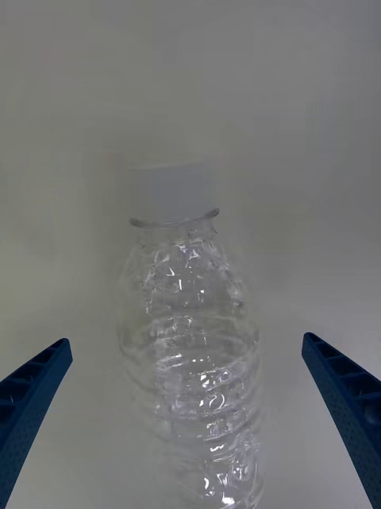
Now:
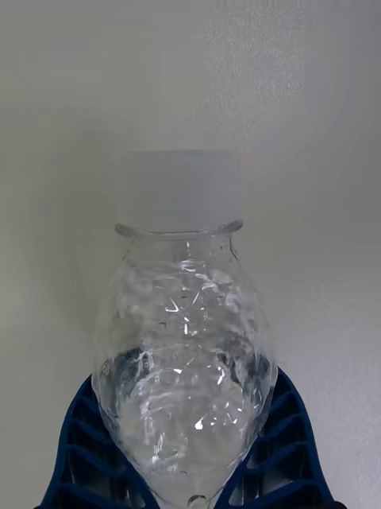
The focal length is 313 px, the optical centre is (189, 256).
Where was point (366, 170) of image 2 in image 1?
[362, 166]
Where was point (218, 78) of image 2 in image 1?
[233, 99]
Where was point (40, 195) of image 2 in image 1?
[97, 197]
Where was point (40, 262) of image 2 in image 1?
[98, 250]
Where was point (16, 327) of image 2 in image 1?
[80, 301]
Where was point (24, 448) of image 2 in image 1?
[87, 398]
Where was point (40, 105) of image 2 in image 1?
[96, 129]
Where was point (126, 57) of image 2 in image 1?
[160, 88]
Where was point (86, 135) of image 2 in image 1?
[131, 150]
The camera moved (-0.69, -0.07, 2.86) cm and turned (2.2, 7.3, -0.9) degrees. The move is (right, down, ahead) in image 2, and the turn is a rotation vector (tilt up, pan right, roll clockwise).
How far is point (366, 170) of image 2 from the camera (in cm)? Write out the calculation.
Match in image 1: (362, 166)
Lens distortion: small
Corrected for the turn = (362, 166) rotated by (-2.2, -7.3, 0.9) degrees = (313, 186)
Shift in x = 313 - 366 = -53 px
Pixels from centre = 313 - 189 = 124 px
Depth = (focal length * move right - pixels from centre * move ahead) / shift = (313 * (-0.69) - 124 * 2.86) / (-53) = (-215.97 - 354.64) / (-53) = -570.61 / (-53) = 10.8 cm
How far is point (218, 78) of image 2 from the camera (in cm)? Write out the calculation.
Match in image 1: (233, 99)
Lens distortion: small
Corrected for the turn = (233, 99) rotated by (-2.2, -7.3, 0.9) degrees = (195, 116)
Shift in y = 116 - 78 = 38 px
Pixels from centre = 116 - 256 = -140 px
Depth = (focal length * move down - pixels from centre * move ahead) / shift = (313 * (-0.07) - (-140) * 2.86) / 38 = (-21.91 - (-400.4)) / 38 = 378.49 / 38 = 10.0 cm
